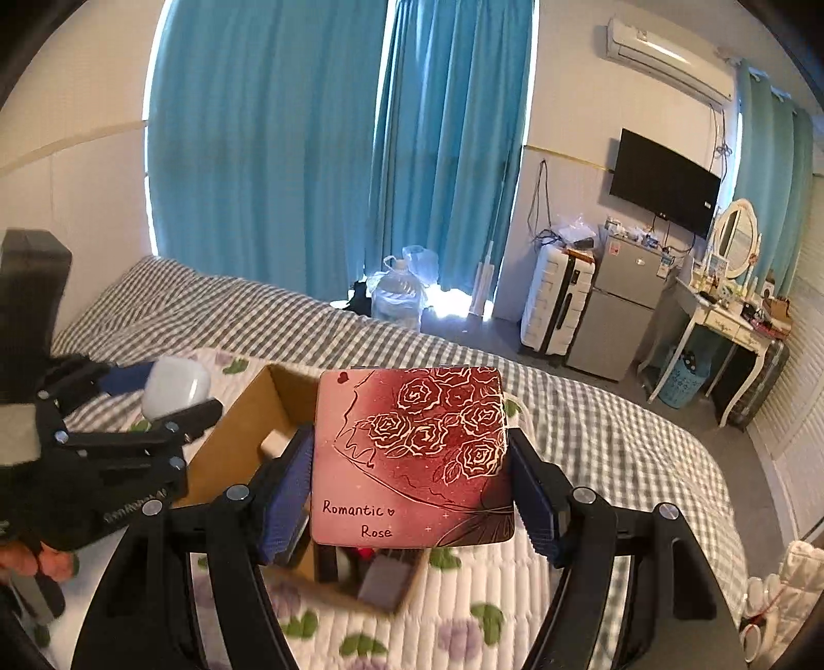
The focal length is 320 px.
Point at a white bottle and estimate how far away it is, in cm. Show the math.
Pixel: (399, 291)
Endpoints: (377, 285), (423, 299)
Span in pixels = √((423 − 377)² + (299 − 285)²) = 48 px
Actual span ≈ 24.7 cm
Depth = focal length × actual span ÷ span in pixels = 320 × 24.7 ÷ 48 = 164.7 cm
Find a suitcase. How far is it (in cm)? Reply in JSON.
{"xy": [562, 280], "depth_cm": 146.5}
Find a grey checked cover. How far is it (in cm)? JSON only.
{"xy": [611, 445], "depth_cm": 37.1}
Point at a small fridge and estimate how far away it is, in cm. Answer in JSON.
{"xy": [631, 278], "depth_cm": 133.0}
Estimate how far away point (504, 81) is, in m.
1.400
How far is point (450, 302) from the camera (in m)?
2.243
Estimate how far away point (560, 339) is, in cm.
162.5
